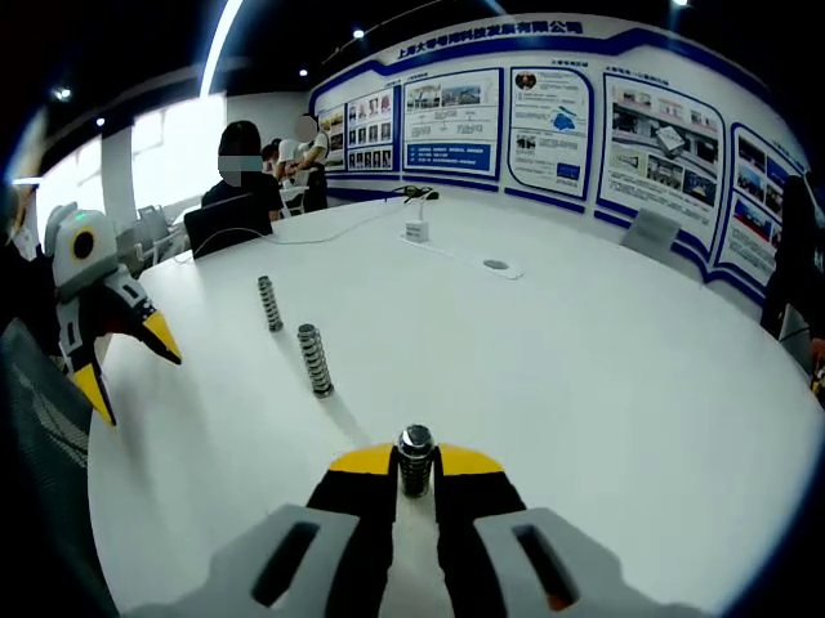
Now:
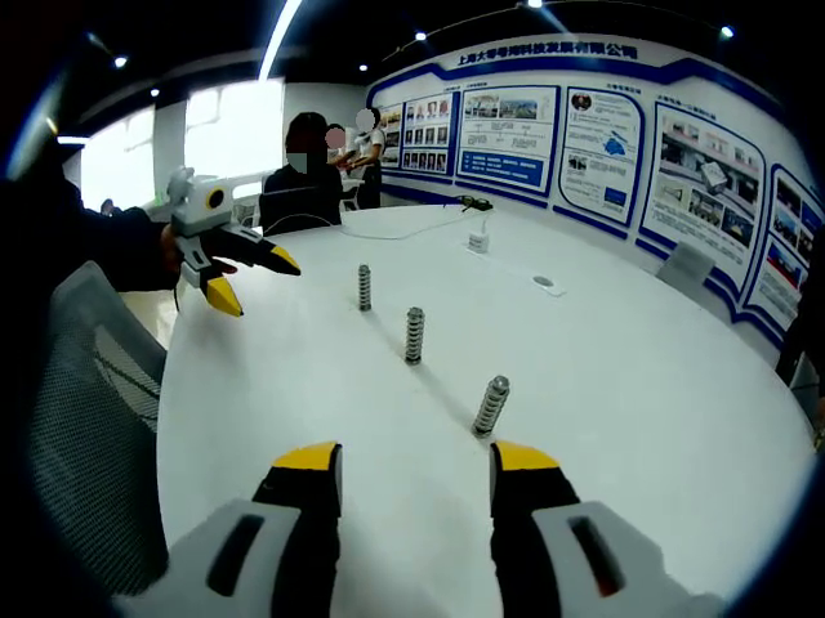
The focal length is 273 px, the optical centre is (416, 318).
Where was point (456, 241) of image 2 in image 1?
[395, 233]
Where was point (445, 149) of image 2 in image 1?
[389, 145]
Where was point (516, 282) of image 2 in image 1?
[462, 270]
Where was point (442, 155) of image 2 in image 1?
[387, 151]
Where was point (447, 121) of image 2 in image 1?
[390, 116]
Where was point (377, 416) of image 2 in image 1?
[278, 473]
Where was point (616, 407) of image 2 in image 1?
[604, 414]
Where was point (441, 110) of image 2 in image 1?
[383, 106]
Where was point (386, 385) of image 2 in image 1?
[290, 429]
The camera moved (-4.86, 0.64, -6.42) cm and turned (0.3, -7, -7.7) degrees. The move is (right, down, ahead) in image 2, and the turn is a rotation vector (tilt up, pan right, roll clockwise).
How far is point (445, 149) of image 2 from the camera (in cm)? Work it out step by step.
Match in image 1: (389, 145)
Lens distortion: too large to triangulate
Estimated depth ≈ 271.5 cm
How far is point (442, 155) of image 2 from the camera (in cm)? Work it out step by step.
Match in image 1: (387, 151)
Lens distortion: too large to triangulate
Estimated depth ≈ 278.1 cm
